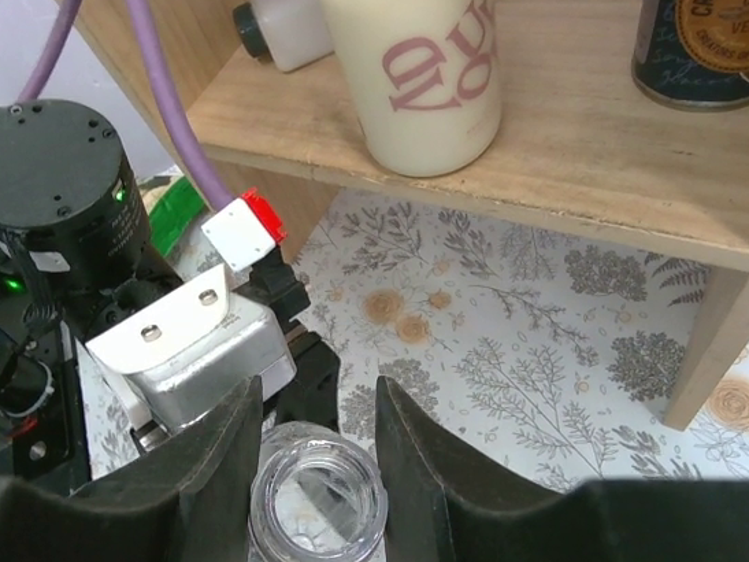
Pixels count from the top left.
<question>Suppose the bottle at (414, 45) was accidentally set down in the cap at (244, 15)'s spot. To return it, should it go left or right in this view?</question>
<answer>right</answer>
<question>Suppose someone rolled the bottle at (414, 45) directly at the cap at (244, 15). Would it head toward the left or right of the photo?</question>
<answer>left</answer>
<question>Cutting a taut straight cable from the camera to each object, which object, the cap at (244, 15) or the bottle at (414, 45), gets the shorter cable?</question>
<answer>the bottle</answer>
